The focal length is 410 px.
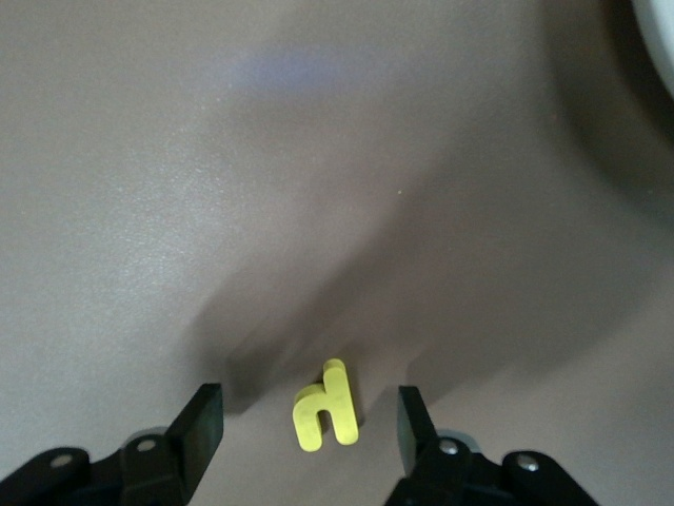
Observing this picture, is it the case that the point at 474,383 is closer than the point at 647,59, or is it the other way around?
the point at 647,59

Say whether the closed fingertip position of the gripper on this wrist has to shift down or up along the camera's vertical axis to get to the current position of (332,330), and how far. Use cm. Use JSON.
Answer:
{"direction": "up", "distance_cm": 3.1}

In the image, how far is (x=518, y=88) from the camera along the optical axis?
13.5 centimetres

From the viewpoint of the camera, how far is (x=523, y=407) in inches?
6.49

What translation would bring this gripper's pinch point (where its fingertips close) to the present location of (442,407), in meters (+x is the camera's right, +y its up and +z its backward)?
(0.053, -0.002, 0.000)

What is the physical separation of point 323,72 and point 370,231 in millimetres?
56

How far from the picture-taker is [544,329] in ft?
0.515

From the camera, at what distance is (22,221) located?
5.64 inches

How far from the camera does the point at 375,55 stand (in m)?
0.133

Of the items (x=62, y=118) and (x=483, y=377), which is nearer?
(x=62, y=118)

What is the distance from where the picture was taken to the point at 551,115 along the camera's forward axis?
0.449 ft

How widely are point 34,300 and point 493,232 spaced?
0.562 feet

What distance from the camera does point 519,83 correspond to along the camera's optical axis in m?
0.135

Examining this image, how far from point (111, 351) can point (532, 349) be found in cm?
16.3

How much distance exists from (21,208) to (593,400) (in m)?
0.230

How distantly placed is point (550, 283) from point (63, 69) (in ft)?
0.607

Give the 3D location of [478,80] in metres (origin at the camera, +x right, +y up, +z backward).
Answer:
(0.046, 0.058, -0.134)

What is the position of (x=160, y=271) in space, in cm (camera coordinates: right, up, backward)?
(-6.5, -0.6, -14.8)

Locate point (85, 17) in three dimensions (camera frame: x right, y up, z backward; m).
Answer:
(-0.081, 0.075, -0.129)

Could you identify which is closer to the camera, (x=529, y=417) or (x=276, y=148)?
(x=276, y=148)

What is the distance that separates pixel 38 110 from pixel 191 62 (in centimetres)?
5.4

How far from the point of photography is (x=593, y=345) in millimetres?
159

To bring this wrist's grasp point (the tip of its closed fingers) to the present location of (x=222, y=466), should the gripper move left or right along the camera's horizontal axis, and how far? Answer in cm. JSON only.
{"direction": "left", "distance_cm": 3.8}

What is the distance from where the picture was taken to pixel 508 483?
100 millimetres

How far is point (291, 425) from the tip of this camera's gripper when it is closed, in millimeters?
13
